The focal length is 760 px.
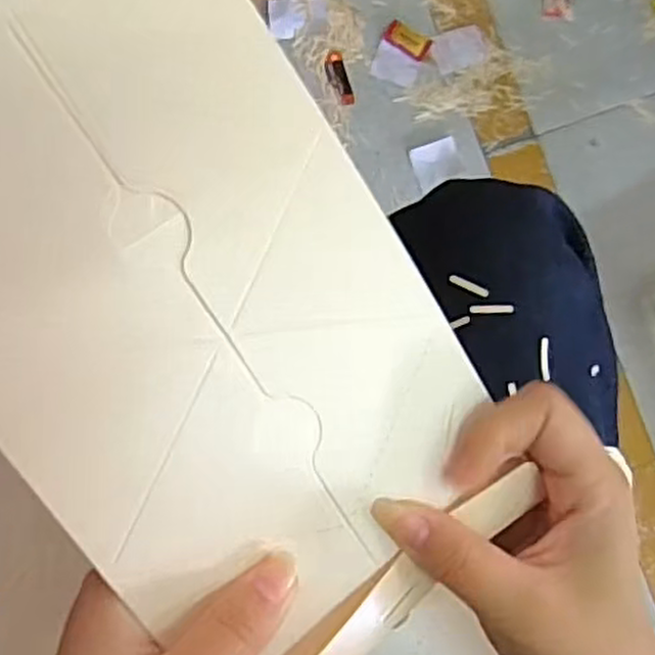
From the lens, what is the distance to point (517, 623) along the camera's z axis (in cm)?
23.0

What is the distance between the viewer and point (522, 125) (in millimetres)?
980

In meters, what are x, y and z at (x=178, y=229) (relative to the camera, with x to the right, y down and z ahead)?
(-0.041, -0.027, 0.211)

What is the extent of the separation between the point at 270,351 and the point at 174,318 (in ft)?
0.097

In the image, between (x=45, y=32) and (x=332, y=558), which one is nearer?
(x=45, y=32)

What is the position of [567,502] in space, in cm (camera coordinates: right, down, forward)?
(7.8, 5.6, 24.3)

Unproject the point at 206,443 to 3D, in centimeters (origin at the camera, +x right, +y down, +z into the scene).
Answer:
(-3.4, 3.3, 21.6)

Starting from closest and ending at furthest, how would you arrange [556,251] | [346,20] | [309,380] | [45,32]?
[45,32], [309,380], [556,251], [346,20]

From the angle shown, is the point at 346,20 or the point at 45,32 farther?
the point at 346,20

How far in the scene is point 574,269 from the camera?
420 mm

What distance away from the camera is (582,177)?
3.281ft

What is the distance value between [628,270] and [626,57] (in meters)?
0.282

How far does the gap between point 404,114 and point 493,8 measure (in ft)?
0.607

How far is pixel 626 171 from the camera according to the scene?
1.011m

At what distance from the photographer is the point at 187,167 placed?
0.698 feet

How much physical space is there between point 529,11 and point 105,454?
37.27 inches

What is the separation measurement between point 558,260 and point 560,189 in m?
0.625

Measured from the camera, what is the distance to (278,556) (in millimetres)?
227

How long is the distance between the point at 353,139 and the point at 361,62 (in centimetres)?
9.4

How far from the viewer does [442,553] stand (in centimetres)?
23.3

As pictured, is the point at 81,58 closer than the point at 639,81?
Yes

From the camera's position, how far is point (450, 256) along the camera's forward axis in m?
0.409

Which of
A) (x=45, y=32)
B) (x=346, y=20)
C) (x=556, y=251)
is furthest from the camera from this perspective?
(x=346, y=20)
